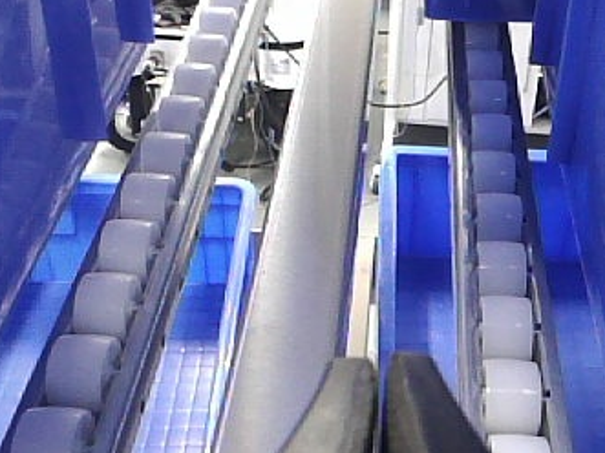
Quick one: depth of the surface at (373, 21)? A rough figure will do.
21 in
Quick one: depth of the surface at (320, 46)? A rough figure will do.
20 in
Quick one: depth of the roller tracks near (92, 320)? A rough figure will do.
15 in
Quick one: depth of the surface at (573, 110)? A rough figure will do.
16 in
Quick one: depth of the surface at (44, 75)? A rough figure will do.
16 in
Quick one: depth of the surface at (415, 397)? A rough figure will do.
4 in
